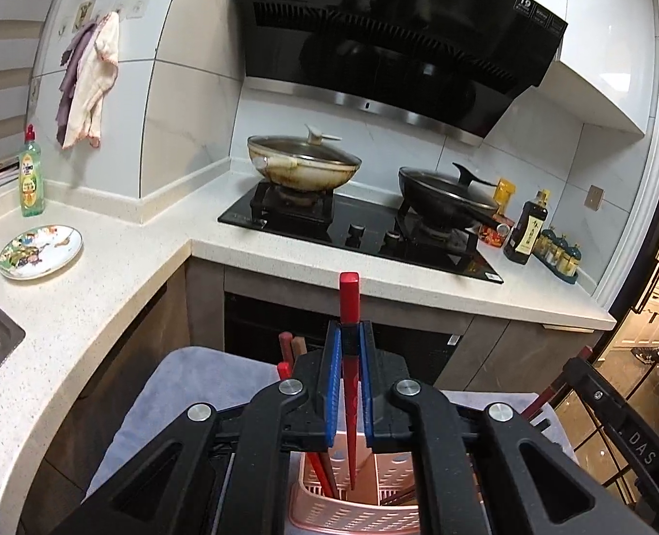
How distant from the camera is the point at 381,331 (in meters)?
0.689

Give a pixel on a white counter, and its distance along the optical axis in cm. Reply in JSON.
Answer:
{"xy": [121, 276], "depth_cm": 41.0}

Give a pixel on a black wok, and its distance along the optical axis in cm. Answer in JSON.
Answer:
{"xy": [446, 193], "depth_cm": 70.1}

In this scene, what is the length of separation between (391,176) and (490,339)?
0.685 meters

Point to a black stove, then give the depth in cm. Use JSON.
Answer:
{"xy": [359, 232], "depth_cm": 72.1}

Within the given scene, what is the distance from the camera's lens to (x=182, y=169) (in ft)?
2.350

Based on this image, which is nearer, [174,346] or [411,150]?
[174,346]

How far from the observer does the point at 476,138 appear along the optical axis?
3.004 ft

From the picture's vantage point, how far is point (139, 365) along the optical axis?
0.445 metres

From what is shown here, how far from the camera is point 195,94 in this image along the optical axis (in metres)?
0.631

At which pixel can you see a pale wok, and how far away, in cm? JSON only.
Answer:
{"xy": [303, 167], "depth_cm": 66.4}

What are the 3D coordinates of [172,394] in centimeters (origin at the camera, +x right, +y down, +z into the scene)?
(-21.5, 17.5, 34.0)

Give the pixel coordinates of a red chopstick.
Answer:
(350, 305)

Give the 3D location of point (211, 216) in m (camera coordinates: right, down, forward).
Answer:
(-0.290, -0.122, 0.684)

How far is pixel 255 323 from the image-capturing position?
2.266ft

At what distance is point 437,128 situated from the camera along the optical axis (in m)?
0.927

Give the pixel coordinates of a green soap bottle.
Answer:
(32,174)

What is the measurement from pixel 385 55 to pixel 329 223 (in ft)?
1.826

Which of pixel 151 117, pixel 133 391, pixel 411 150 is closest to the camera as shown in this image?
pixel 133 391

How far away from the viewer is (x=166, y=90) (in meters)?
0.497

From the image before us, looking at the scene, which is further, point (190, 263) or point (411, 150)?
point (411, 150)

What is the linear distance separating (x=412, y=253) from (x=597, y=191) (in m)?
0.903

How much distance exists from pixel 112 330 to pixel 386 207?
0.931 metres
